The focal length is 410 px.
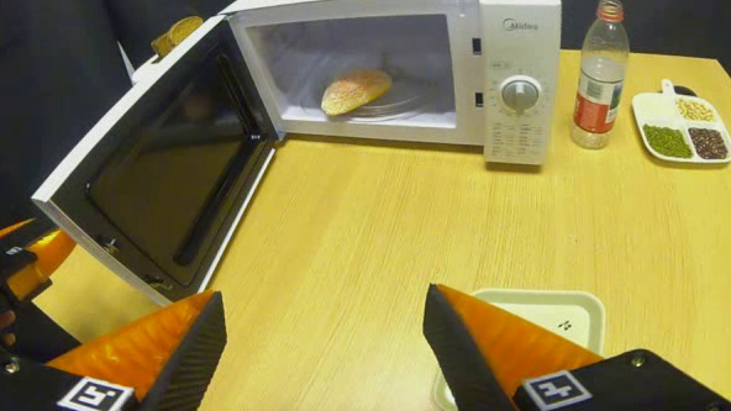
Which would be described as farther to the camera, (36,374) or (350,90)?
(350,90)

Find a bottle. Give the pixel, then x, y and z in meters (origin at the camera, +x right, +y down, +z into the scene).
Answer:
(599, 74), at (0.285, -0.158, 0.388)

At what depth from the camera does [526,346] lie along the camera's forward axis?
11.1 cm

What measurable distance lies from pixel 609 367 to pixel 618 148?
19.43 inches

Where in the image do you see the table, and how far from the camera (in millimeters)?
(392, 237), 461 millimeters

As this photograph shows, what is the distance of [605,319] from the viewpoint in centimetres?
32.8

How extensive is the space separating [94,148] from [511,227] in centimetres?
43.4

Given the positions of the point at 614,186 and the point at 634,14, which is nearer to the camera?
the point at 614,186

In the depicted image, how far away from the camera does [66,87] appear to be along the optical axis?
2.733ft

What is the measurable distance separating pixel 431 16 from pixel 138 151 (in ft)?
1.148

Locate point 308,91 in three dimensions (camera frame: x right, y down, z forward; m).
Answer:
(-0.093, -0.209, 0.616)

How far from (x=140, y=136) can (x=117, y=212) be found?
3.44 inches

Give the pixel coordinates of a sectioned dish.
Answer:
[682, 126]

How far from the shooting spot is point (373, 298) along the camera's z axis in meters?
0.413

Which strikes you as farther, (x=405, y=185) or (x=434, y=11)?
(x=405, y=185)

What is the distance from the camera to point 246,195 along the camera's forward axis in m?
0.526

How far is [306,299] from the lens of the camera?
0.427 metres

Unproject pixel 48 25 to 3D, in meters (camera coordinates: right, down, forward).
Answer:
(-0.874, -0.522, 0.719)

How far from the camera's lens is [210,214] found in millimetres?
457

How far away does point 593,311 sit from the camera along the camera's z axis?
1.100ft
